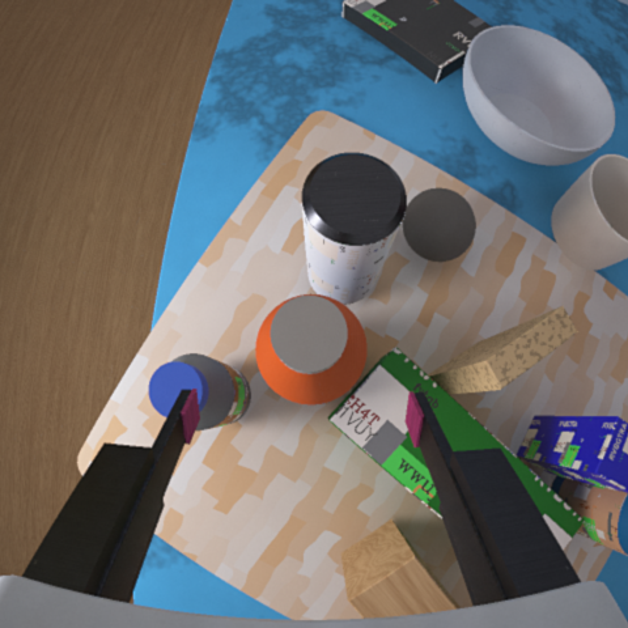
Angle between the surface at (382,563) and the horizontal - 90°
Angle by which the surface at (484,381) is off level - 90°
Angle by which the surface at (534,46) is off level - 80°
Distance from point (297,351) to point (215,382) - 8.7 centimetres
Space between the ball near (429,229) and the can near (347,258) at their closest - 2.5 centimetres
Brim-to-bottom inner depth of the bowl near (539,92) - 6.7 centimetres
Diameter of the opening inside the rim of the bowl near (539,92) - 14.4 centimetres
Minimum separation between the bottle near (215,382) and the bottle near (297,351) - 2.2 centimetres
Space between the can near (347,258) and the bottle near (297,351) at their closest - 2.2 centimetres
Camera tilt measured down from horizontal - 78°
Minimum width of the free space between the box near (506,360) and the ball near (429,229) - 6.4 centimetres
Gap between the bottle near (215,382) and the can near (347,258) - 8.3 centimetres
